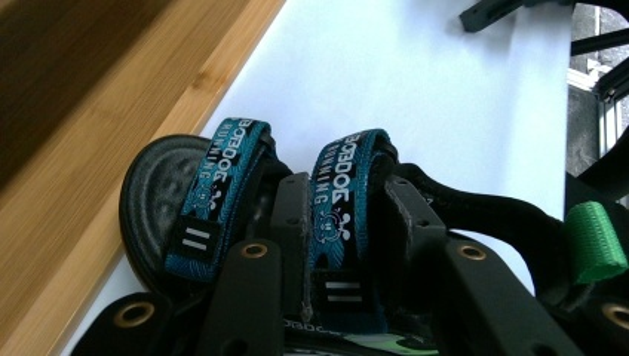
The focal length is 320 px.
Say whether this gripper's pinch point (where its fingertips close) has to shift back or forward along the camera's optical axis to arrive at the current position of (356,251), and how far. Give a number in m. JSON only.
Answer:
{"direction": "back", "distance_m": 0.036}

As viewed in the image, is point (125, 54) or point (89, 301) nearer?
point (89, 301)

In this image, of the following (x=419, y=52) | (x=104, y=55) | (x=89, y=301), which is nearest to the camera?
(x=89, y=301)

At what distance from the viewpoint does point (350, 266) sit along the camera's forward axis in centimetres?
7.7

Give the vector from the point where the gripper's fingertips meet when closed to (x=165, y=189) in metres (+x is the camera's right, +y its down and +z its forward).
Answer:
(-0.067, -0.002, 0.010)

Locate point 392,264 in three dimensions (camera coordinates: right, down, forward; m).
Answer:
(0.019, 0.021, 0.076)

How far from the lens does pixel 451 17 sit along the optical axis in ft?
0.902

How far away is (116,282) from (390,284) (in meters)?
0.151

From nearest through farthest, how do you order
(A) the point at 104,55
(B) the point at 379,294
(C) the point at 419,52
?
1. (B) the point at 379,294
2. (A) the point at 104,55
3. (C) the point at 419,52

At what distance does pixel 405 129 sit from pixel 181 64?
6.29 inches

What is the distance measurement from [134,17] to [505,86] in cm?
28.4

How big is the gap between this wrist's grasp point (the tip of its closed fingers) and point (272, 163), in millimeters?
28

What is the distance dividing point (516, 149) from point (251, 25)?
0.212m

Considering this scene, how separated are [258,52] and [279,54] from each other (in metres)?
0.015

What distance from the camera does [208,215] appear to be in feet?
0.302

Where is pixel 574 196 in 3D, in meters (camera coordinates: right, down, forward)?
(0.265, 0.019, 0.322)

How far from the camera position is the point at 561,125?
0.243 meters

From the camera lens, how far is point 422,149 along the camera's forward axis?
218mm

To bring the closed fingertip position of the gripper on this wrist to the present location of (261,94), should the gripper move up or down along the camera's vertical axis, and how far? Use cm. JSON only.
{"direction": "up", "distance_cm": 6.4}

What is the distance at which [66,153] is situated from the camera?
0.183 metres

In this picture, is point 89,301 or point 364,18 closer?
point 89,301

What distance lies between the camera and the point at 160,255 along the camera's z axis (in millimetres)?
110

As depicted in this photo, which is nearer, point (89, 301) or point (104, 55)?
point (89, 301)

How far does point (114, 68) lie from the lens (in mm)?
209

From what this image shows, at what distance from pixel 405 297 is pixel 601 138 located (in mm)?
1414

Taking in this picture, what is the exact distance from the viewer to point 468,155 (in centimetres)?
22.2

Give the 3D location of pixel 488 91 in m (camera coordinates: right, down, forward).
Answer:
(0.136, -0.067, 0.247)
